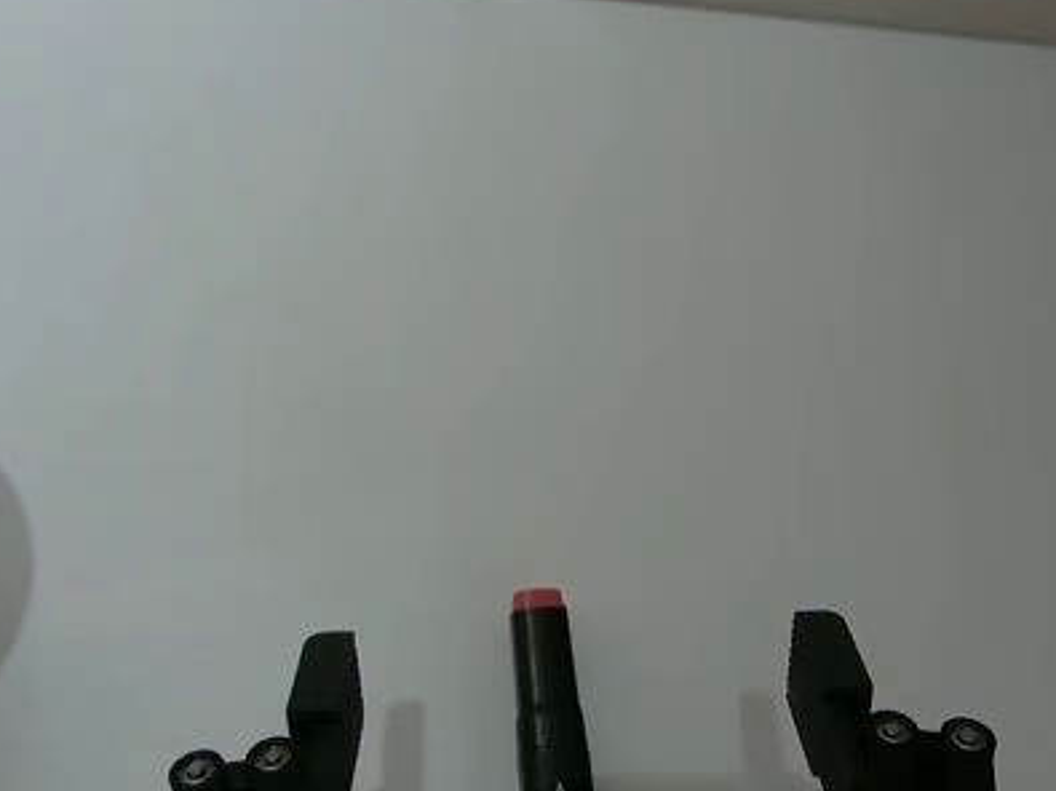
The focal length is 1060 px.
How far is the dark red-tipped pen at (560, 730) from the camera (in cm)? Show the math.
True span ≈ 1.5 cm
Opposite edges: (517, 736), (584, 728)
Apparent span = sqrt((584 - 517)^2 + (736 - 728)^2) = 67 px
Depth = focal length * true span / apparent span = 1060 * 1.5 / 67 = 23.7 cm
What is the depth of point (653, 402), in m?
0.310
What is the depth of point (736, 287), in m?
0.337
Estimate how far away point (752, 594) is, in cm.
28.4
